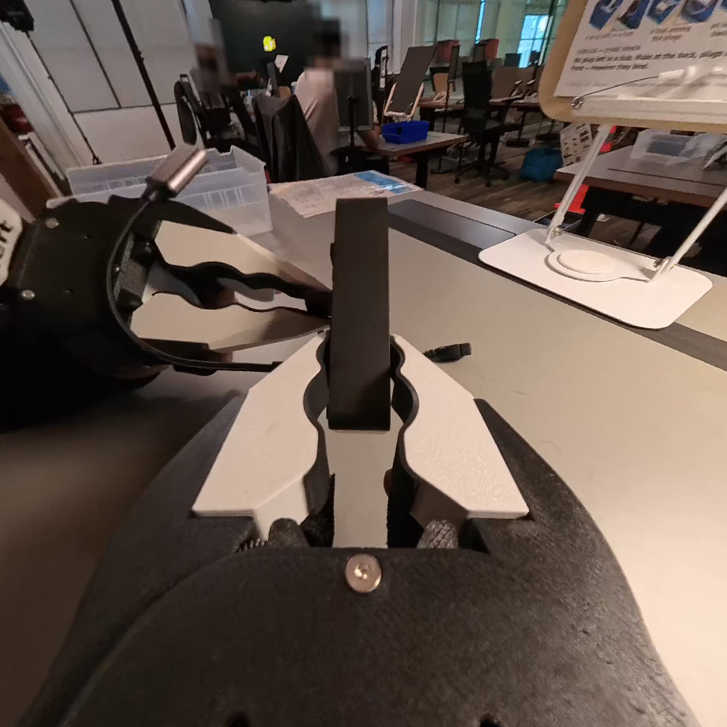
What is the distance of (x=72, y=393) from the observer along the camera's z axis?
0.259 m

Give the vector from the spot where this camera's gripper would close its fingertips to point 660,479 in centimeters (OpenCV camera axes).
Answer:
(19.4, 8.9, 4.4)

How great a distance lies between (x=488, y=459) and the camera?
0.076 metres

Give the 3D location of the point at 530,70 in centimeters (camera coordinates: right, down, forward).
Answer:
(214.2, -375.6, 391.6)

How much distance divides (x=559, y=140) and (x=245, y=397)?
6.878 m

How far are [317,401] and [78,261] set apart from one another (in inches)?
6.13

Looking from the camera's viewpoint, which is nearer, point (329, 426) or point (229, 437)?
point (229, 437)

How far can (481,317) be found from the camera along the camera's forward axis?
0.333m

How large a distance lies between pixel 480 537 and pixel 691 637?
183 millimetres

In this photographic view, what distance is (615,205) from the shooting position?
1.321 meters

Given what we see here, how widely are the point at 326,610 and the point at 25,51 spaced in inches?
292.28

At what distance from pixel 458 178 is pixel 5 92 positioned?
3886 millimetres

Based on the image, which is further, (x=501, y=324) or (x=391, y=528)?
(x=501, y=324)

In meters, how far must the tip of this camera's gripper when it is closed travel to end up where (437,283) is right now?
0.268

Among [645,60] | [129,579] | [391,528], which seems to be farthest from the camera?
[645,60]

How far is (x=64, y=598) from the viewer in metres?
0.167

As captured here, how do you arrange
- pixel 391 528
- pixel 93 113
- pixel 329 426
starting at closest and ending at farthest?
1. pixel 329 426
2. pixel 391 528
3. pixel 93 113

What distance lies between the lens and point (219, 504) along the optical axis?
0.064 meters

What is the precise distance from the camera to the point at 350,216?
0.445ft

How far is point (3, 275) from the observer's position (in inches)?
5.83

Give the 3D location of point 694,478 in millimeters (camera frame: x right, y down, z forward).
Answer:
(214, 75, 198)

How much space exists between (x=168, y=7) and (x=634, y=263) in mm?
7450

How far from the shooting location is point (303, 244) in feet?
1.623

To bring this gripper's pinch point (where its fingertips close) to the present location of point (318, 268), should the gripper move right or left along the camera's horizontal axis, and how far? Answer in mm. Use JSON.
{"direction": "left", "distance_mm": 63}

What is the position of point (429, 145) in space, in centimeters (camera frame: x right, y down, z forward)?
(47.7, -156.3, 219.2)

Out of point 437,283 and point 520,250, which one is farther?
point 520,250

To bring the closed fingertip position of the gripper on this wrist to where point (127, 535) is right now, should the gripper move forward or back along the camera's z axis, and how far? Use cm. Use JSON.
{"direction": "back", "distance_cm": 9.5}
